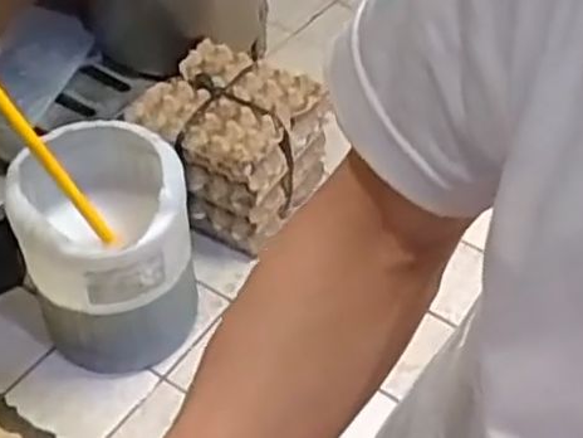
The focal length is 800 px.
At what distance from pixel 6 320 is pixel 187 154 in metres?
0.439

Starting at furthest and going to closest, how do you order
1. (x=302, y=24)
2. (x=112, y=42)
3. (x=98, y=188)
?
(x=302, y=24), (x=112, y=42), (x=98, y=188)

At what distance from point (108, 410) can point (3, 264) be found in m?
0.345

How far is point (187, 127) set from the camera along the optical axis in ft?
4.743

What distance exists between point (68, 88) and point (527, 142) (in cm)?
147.7

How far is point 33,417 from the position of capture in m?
1.328

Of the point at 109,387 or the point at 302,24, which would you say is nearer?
the point at 109,387

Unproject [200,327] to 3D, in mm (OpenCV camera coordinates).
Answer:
(-163, 195, 1441)

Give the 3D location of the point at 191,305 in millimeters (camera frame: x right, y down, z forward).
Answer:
(-176, 152, 1423)

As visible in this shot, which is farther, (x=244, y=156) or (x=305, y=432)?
(x=244, y=156)

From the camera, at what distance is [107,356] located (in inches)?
52.91

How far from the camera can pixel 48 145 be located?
1.265 meters

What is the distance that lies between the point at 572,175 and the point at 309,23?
187.1 cm

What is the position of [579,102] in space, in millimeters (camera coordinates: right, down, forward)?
(83, -34, 228)

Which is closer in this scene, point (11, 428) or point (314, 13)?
point (11, 428)

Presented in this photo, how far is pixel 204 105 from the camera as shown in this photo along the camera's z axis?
4.822 ft

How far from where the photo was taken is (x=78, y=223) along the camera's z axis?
4.494ft

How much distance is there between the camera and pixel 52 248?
1168mm

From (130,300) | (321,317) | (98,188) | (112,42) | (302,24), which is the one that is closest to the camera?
(321,317)

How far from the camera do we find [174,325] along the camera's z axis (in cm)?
139.0

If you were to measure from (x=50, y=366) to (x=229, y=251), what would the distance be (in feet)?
1.245

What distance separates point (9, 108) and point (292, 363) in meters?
0.904

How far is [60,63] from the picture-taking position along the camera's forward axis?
5.275 ft
